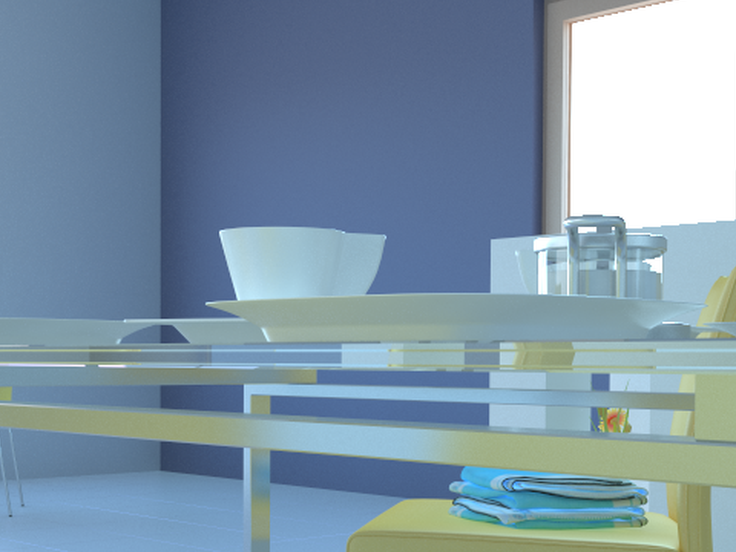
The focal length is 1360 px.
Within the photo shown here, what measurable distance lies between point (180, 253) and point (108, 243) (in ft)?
1.20

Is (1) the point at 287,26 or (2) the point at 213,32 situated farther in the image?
(2) the point at 213,32

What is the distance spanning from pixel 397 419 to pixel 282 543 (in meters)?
1.57

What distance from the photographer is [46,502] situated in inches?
214

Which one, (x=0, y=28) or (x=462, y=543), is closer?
(x=462, y=543)

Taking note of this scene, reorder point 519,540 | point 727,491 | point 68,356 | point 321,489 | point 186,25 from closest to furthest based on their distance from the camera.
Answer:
point 68,356
point 519,540
point 727,491
point 321,489
point 186,25

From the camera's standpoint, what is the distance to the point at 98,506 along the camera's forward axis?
5.27 m

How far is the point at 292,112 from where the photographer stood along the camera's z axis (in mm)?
6334

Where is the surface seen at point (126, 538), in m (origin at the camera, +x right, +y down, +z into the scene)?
(-0.78, 0.85, 4.32)

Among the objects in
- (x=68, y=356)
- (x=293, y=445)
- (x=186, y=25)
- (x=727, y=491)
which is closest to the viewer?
(x=293, y=445)

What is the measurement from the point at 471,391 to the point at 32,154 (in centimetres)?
549

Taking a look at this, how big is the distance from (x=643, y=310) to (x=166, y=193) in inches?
256

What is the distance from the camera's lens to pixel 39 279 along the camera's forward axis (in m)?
6.57

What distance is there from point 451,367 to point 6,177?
6.23 m

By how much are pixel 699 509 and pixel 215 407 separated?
17.3 feet

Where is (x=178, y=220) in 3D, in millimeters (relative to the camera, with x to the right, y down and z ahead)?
(-965, -282, 6959)

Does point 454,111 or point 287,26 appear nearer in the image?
point 454,111

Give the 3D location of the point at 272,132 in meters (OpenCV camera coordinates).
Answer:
(-0.45, -0.67, 6.43)

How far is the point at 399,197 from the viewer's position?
19.0 ft

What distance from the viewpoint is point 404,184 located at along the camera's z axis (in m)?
5.78

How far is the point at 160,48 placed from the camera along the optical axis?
23.4ft

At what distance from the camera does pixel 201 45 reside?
6.87 m

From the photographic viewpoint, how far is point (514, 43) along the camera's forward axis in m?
5.37
